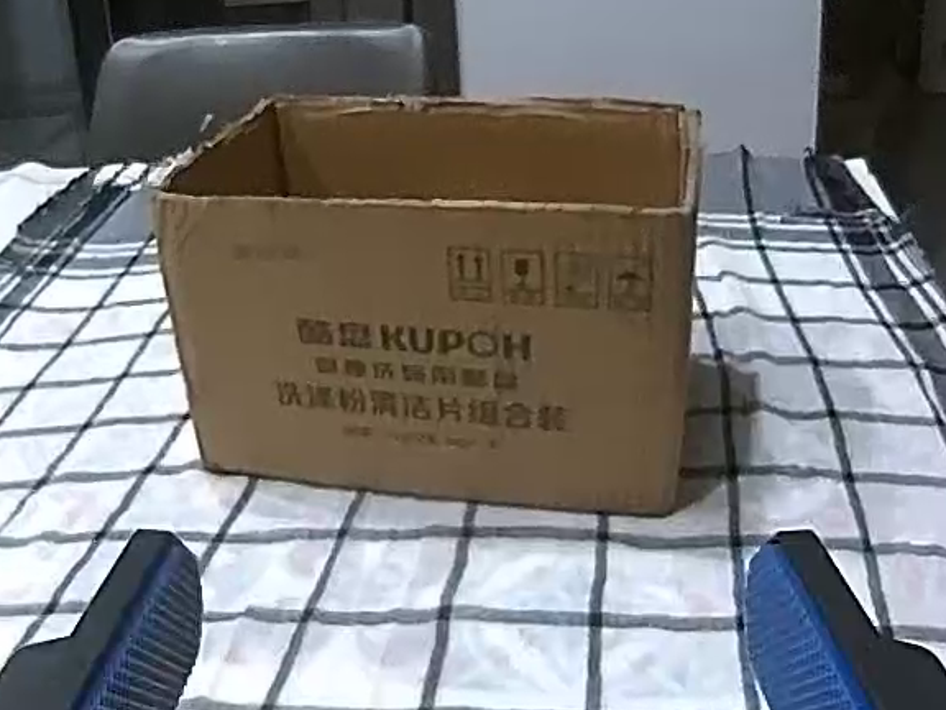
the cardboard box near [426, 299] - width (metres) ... 0.230
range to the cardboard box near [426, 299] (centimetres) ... 41.8
